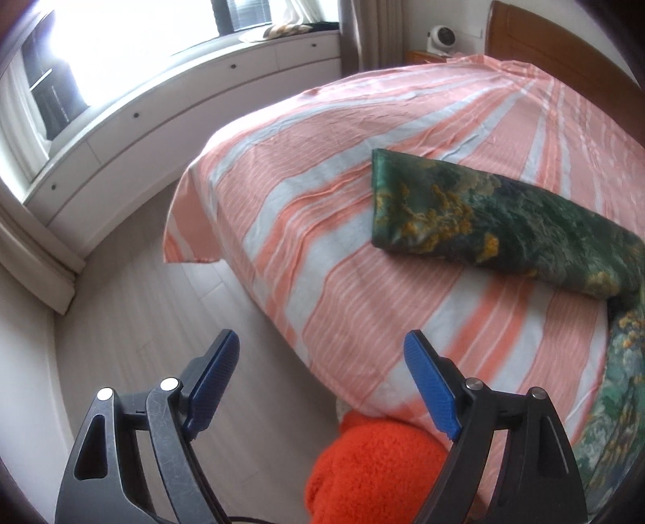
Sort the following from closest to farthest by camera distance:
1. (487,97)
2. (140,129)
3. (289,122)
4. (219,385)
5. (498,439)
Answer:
(219,385)
(498,439)
(289,122)
(487,97)
(140,129)

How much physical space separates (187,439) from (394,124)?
1.245 ft

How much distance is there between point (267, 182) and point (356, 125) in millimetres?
150

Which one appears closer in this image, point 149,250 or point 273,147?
point 273,147

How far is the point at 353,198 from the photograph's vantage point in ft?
0.74

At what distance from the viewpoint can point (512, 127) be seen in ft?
1.09

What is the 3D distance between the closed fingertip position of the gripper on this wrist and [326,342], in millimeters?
58

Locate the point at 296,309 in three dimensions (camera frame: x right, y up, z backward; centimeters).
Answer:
(-1.9, -3.4, -20.1)

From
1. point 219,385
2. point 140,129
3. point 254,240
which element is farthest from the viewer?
point 140,129

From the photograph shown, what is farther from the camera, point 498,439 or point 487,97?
point 487,97

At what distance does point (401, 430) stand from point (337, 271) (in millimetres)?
126

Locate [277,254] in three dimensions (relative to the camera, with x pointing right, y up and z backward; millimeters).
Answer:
(-36, 11, -210)

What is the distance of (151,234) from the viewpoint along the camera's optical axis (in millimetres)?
1062

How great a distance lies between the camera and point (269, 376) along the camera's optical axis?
741 mm

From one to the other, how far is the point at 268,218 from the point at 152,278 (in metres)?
1.00

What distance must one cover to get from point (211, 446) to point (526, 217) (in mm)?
967

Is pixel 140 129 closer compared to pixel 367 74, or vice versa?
pixel 367 74

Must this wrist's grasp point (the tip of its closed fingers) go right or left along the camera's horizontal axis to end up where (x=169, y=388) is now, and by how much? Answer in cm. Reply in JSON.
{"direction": "left", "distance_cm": 4.9}

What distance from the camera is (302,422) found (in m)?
0.67

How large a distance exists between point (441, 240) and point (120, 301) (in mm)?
1250

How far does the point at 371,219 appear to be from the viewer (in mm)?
213

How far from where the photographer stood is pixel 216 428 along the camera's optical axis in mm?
651

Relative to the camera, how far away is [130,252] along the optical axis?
1.01 metres

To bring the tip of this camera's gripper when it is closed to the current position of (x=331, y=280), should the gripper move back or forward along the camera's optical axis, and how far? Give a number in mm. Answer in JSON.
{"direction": "forward", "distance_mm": 55}

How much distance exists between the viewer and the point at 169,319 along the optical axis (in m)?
0.83

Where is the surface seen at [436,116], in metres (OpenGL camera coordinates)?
(0.197, 0.257, -0.333)

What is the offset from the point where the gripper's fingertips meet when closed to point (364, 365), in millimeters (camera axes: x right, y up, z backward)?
(32, -35, -34)
